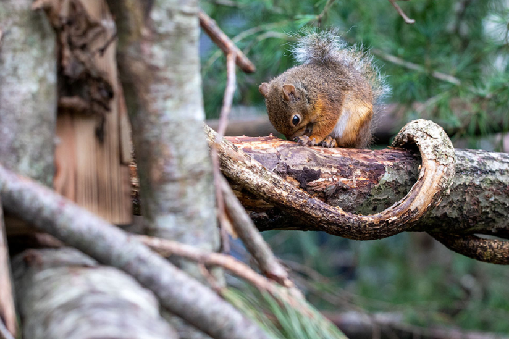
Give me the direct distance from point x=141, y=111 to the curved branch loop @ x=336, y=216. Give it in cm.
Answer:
32.0 centimetres
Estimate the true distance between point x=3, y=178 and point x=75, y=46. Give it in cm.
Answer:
10.1 centimetres
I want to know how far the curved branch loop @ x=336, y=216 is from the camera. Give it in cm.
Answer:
80.2 centimetres
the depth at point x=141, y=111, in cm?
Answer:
53.0 centimetres
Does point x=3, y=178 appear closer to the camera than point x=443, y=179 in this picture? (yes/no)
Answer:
Yes
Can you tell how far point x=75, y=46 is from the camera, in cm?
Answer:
54.0 centimetres
